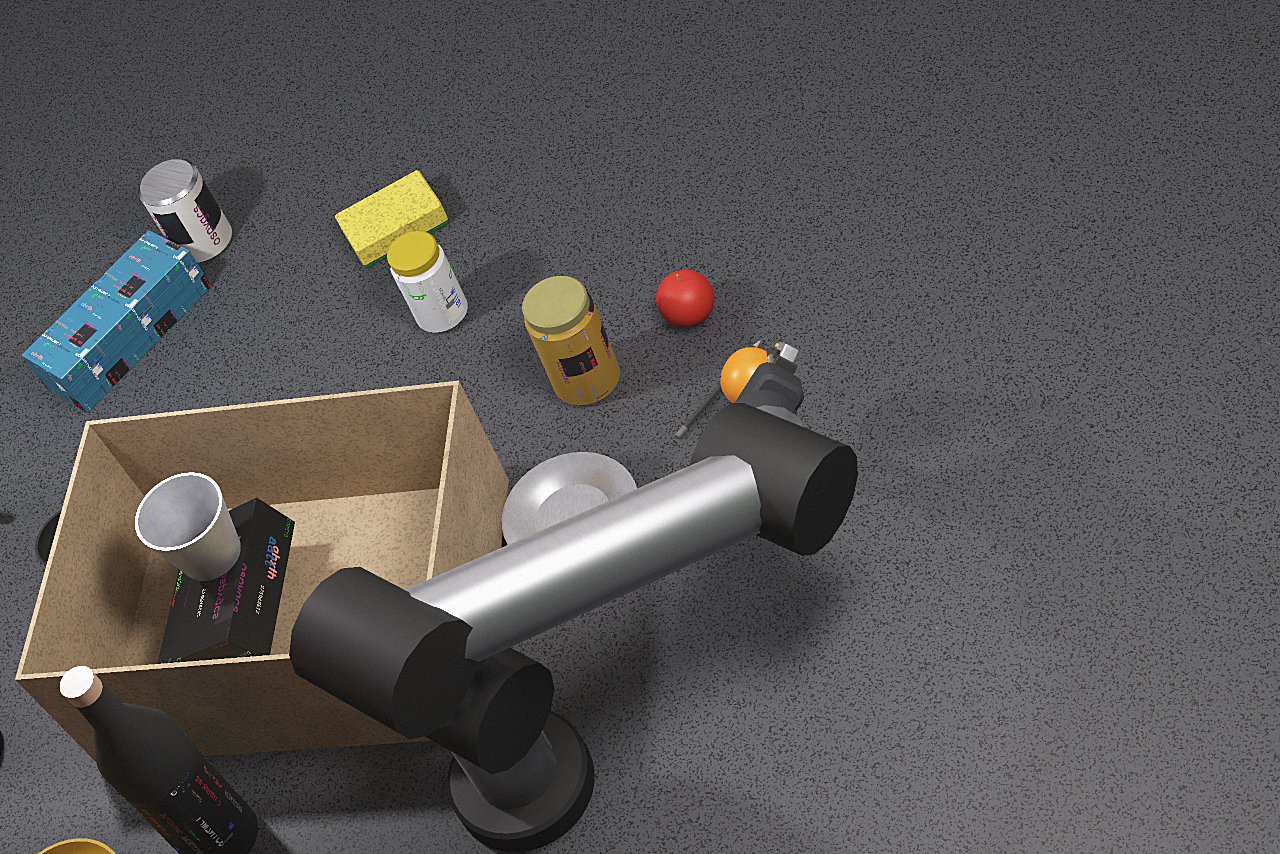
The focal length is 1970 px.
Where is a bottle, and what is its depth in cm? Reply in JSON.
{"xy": [162, 772], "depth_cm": 171.9}
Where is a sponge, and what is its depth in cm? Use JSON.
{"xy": [391, 217], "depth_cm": 228.2}
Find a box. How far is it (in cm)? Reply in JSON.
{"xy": [234, 596], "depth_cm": 192.7}
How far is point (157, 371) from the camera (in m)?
2.273
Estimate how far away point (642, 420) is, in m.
2.059
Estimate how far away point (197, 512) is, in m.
1.966
